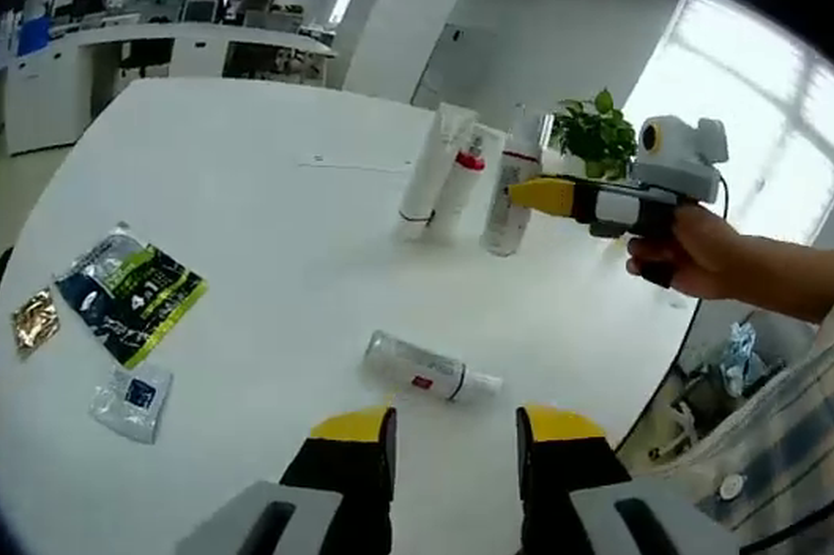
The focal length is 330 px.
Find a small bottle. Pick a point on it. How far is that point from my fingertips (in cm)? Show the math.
Where the fingertips would meet: at (444, 384), depth ≈ 12.4 cm
Small bottle: at (470, 163), depth ≈ 40.3 cm
Ahead = object depth − fingertip depth = 40.3 − 12.4 = 27.9 cm
Right of the fingertips ≈ 2.7 cm
Down from the fingertips ≈ -16.6 cm
Total distance = √(ahead² + right² + down²) = √(27.9² + 2.7² + (-16.6)²) = 32.6 cm
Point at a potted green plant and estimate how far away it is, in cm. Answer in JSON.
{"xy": [591, 131], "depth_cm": 93.0}
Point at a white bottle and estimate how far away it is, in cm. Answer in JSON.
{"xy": [528, 133], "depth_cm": 23.7}
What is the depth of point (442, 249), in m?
0.456
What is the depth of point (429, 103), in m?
3.395
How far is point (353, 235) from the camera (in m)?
0.398
